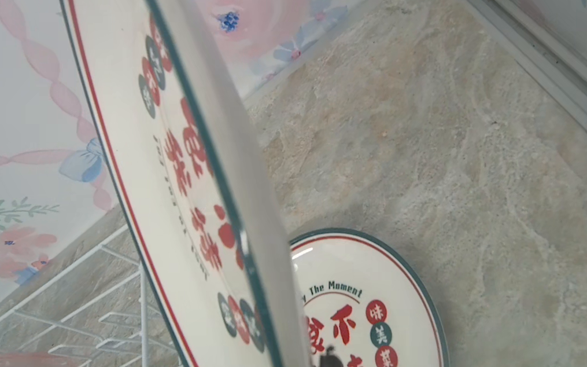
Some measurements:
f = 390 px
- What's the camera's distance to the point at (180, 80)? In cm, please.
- Roughly 6.2 cm
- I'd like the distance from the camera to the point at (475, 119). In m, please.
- Roughly 0.339 m
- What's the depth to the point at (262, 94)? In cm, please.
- Roughly 53.0 cm
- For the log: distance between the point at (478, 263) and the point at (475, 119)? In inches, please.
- Roughly 4.7 in
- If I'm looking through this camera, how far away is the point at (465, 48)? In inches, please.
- Roughly 14.5 in
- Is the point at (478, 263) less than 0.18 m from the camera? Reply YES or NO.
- NO
